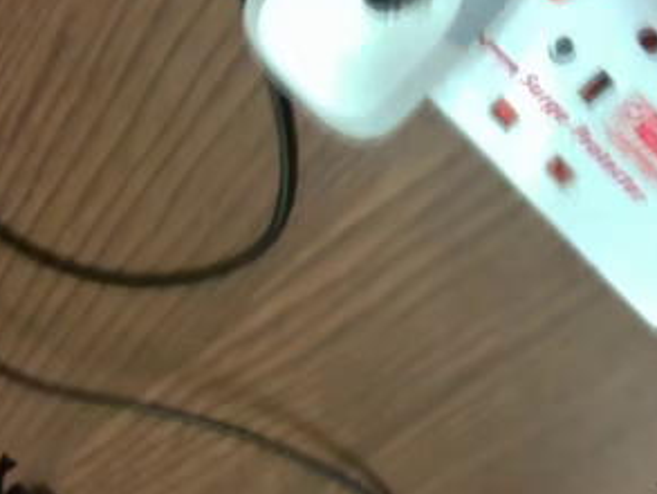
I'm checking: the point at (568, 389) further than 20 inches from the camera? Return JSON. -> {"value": false}
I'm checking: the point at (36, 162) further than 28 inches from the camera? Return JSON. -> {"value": false}
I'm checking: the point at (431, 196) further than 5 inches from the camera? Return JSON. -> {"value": true}
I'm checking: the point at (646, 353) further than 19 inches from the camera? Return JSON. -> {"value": false}
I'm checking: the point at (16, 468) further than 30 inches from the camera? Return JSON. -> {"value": false}
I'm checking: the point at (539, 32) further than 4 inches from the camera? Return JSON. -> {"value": true}
